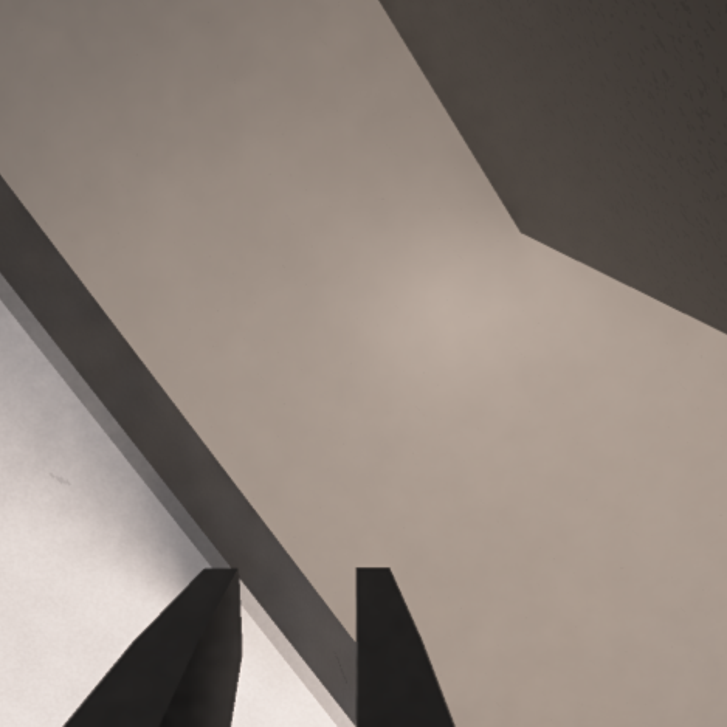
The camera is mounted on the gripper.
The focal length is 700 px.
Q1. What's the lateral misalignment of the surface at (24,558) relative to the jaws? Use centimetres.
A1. Left 5 cm.

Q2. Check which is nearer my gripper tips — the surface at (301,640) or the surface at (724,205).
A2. The surface at (301,640).

